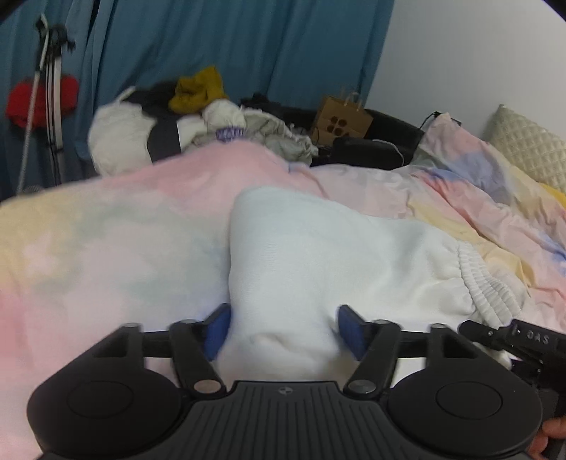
- viewer distance to the bed near (105, 241): 10 inches
- viewer distance to the blue curtain near (212, 46): 40 inches
- viewer distance to point (149, 156): 29 inches
- viewer distance to point (396, 123): 51 inches
- viewer distance to point (305, 180): 18 inches
- viewer distance to point (419, 121): 53 inches
- dist the bed near (105, 241) to the blue curtain near (212, 46): 51 inches
- est. distance point (419, 121) to point (149, 156): 59 inches
